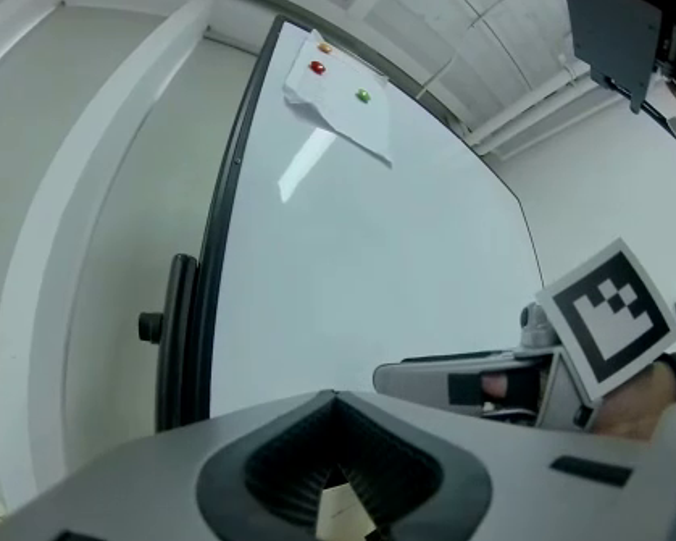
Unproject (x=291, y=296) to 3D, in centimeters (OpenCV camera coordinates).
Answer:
(-4.4, 2.4, 22.7)

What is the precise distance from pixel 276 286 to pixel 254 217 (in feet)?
0.235

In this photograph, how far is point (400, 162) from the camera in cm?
41.5

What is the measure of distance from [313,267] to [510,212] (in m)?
0.928

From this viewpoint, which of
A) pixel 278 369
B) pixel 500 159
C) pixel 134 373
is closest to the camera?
pixel 278 369

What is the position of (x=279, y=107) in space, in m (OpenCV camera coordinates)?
(-0.077, -0.220, 0.289)

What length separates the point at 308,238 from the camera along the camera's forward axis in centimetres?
25.6

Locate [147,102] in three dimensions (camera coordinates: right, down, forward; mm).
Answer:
(-664, -597, 624)

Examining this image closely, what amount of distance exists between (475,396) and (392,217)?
0.273m

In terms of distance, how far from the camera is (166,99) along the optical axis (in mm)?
719

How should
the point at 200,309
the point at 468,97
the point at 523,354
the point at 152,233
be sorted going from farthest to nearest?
the point at 468,97
the point at 152,233
the point at 200,309
the point at 523,354

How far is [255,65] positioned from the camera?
295 millimetres

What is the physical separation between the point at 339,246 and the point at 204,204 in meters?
0.651

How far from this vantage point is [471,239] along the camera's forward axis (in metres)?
0.496

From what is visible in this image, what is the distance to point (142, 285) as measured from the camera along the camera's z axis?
0.556 meters

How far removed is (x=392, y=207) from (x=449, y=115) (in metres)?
2.130

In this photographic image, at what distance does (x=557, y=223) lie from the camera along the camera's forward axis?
1463mm

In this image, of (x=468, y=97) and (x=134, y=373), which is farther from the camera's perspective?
(x=468, y=97)

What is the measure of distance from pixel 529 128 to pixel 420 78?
45.04 inches

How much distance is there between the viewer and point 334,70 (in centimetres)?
40.0

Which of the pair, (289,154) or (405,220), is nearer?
(289,154)

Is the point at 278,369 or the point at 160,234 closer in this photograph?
the point at 278,369

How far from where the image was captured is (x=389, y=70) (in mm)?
1474
